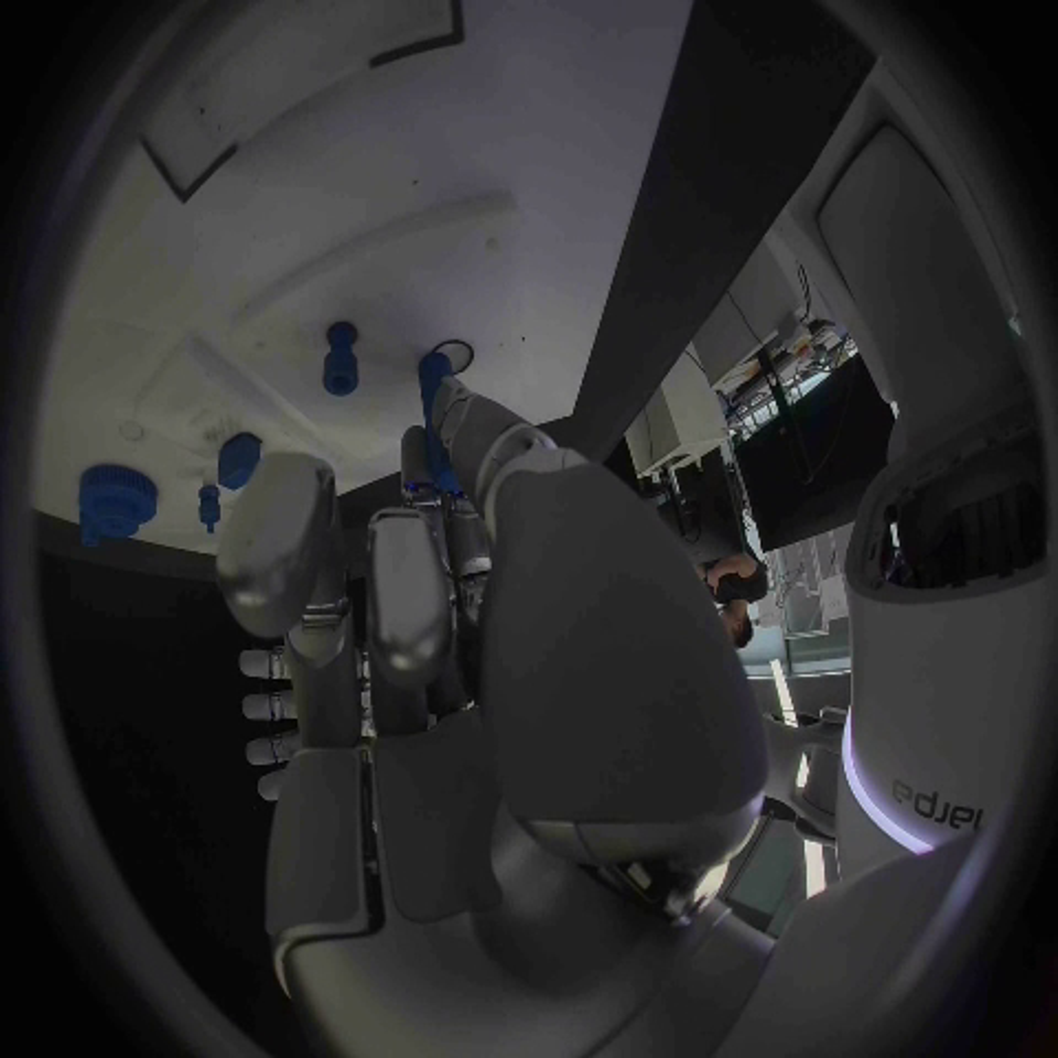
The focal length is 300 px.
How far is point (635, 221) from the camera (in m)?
0.095
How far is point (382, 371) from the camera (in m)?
0.122
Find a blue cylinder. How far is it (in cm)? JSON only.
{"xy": [340, 364], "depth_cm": 8.8}
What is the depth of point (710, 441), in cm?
142.1
